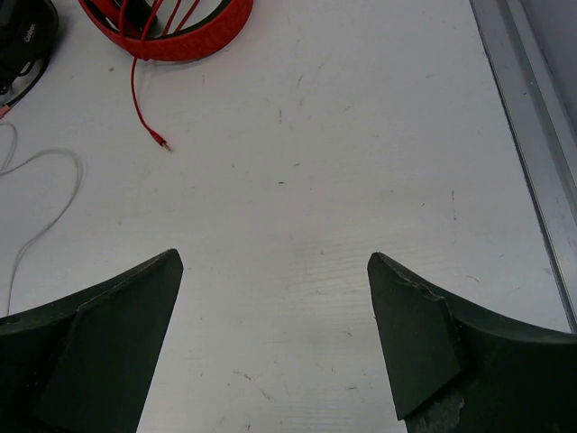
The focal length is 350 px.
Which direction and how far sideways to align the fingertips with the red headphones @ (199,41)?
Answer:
8.6 centimetres left
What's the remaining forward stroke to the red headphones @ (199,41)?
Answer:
28.6 centimetres
